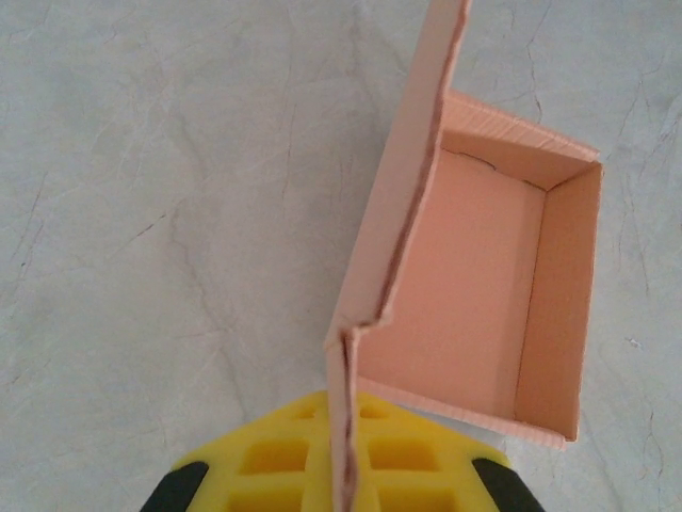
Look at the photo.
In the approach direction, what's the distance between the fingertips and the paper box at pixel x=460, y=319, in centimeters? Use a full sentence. In the gripper's forward direction, the gap from the tips to the paper box at pixel x=460, y=319 measures 11.5 centimeters.
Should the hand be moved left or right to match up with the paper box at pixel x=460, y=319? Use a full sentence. In the photo, the paper box at pixel x=460, y=319 is found to the right of the gripper.
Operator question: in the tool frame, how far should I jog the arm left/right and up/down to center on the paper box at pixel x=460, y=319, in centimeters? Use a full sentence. It's 6.6 centimeters to the right and 5.3 centimeters down in the gripper's frame.
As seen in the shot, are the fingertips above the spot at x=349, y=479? Yes.
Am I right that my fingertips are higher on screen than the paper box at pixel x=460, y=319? No.
